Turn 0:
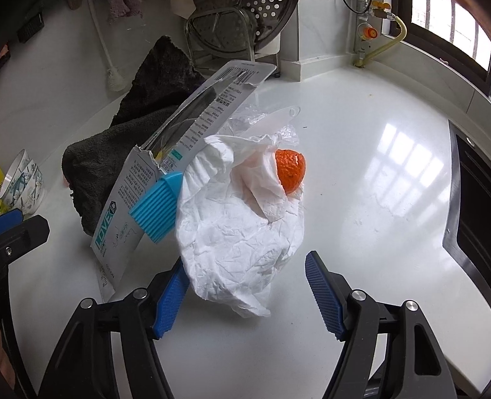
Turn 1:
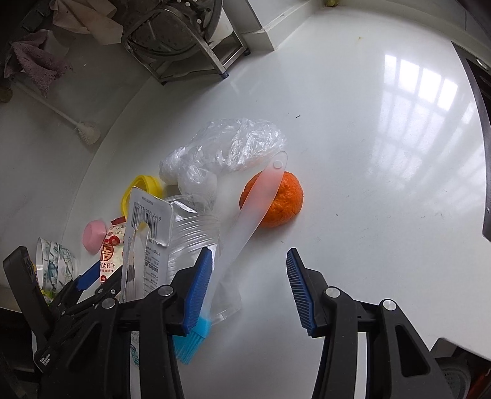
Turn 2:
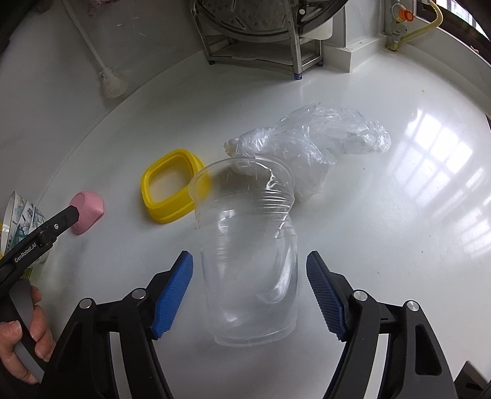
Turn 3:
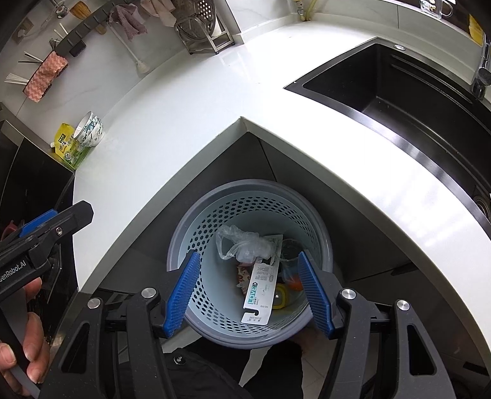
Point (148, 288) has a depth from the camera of 7.4 cm.
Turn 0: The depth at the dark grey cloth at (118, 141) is 11.9 cm.
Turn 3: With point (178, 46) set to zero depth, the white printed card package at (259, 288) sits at -22.4 cm.
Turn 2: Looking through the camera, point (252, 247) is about 10.5 cm away.
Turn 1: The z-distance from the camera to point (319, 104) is 18.1 cm.
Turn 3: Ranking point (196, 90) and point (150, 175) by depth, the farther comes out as point (196, 90).
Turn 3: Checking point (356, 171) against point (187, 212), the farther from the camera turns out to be point (187, 212).
